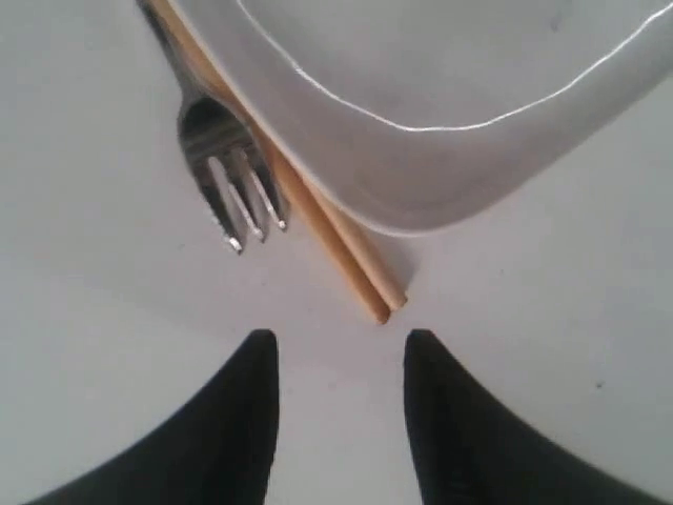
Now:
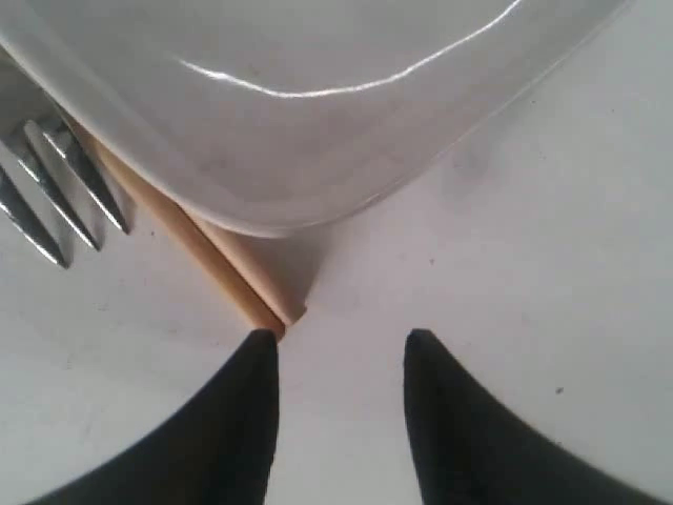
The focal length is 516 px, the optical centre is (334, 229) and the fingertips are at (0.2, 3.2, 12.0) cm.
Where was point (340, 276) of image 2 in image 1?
[433, 275]
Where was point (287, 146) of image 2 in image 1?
[407, 169]
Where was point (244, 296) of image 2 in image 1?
[363, 285]
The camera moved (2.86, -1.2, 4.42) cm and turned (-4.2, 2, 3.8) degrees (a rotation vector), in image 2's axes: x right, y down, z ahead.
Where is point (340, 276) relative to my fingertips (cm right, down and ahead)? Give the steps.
Match in image 1: (433, 275)
Lens distortion: small
With the camera's turn undone = (433, 275) rotated by (4.2, -2, -3.8) degrees = (416, 231)
Parallax in x = 416 − 340 = 76 px
Pixels from centre = 416 − 334 = 82 px
Depth = (focal length × move right − pixels from centre × move ahead) / parallax = (516 × 2.86 − 82 × 4.42) / 76 = (1475.76 − 362.44) / 76 = 1113.32 / 76 = 14.6 cm
Right of the camera = (x − centre x) × depth / focal length = (340 − 334) × 14.6 / 516 = 0.2 cm
Down from the camera = (y − centre y) × depth / focal length = (276 − 229) × 14.6 / 516 = 1.3 cm
From the fingertips = (right, down, depth) − fingertips = (0.2, 1.3, 14.6) − (0.2, 3.2, 12.0) = (0.0, -1.9, 2.6) cm
Between the fingers? no
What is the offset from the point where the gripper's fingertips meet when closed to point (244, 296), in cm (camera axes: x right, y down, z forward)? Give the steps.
Match in image 1: (363, 285)
Lens distortion: small
With the camera's turn undone = (363, 285) rotated by (4.2, -2, -3.8) degrees = (347, 246)
Parallax in x = 347 − 244 = 103 px
Pixels from centre = 347 − 334 = 13 px
Depth = (focal length × move right − pixels from centre × move ahead) / parallax = (516 × 2.86 − 13 × 4.42) / 103 = (1475.76 − 57.46) / 103 = 1418.3 / 103 = 13.8 cm
Right of the camera = (x − centre x) × depth / focal length = (244 − 334) × 13.8 / 516 = -2.4 cm
Down from the camera = (y − centre y) × depth / focal length = (296 − 229) × 13.8 / 516 = 1.8 cm
From the fingertips = (right, down, depth) − fingertips = (-2.4, 1.8, 13.8) − (0.2, 3.2, 12.0) = (-2.6, -1.4, 1.8) cm
Between the fingers? no
